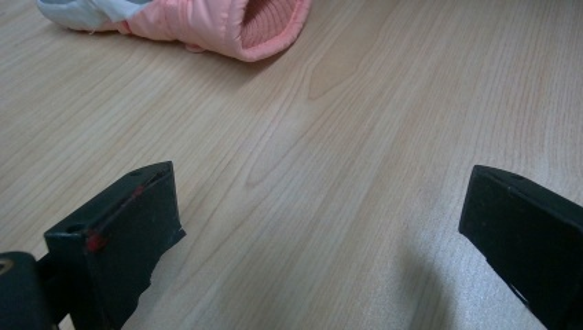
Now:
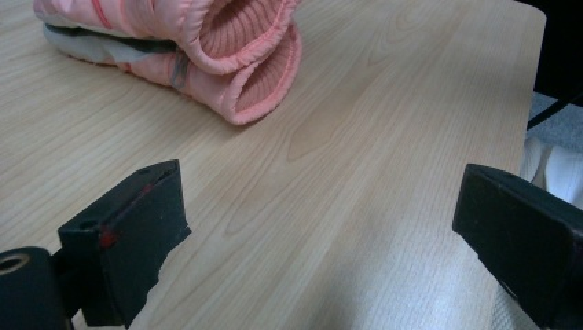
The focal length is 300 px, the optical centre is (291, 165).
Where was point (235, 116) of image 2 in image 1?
[243, 56]
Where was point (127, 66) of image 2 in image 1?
[125, 26]
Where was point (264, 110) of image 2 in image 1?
[278, 46]
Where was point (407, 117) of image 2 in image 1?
[448, 32]
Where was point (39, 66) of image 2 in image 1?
[42, 46]
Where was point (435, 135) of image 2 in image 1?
[486, 46]
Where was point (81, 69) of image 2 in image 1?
[83, 42]
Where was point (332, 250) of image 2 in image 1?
[373, 190]
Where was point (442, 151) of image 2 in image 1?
[498, 63]
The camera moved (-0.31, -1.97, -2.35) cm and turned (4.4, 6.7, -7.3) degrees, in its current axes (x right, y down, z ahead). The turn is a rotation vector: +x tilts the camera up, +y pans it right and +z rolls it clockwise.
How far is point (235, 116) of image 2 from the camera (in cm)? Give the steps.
In image 1: (243, 56)
Lens distortion: small
Corrected for the turn = (243, 56) rotated by (-4.4, -6.7, 7.3) degrees = (221, 72)
Shift in y = 72 - 116 = -44 px
Pixels from centre = 72 - 165 = -93 px
Depth = (focal length × move down - pixels from centre × move ahead) / shift = (300 × (-1.97) - (-93) × (-2.35)) / (-44) = (-591 - 218.55) / (-44) = -809.55 / (-44) = 18.4 cm
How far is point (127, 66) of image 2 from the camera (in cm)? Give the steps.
In image 1: (125, 26)
Lens distortion: small
Corrected for the turn = (125, 26) rotated by (-4.4, -6.7, 7.3) degrees = (102, 22)
Shift in y = 22 - 66 = -44 px
Pixels from centre = 22 - 165 = -143 px
Depth = (focal length × move down - pixels from centre × move ahead) / shift = (300 × (-1.97) - (-143) × (-2.35)) / (-44) = (-591 - 336.05) / (-44) = -927.05 / (-44) = 21.1 cm
